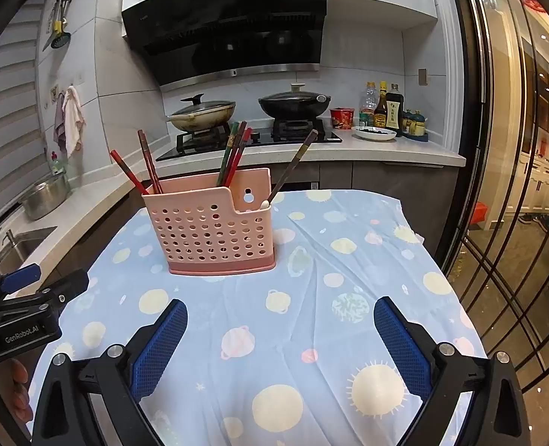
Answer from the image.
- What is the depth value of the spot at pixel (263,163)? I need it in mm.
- Looks like 775 mm.
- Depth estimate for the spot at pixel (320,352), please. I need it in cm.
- Around 23 cm.
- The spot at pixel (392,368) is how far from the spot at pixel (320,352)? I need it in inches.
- The distance is about 3 in.
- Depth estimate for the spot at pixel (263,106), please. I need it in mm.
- Around 929 mm.
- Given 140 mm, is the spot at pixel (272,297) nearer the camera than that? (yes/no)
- No
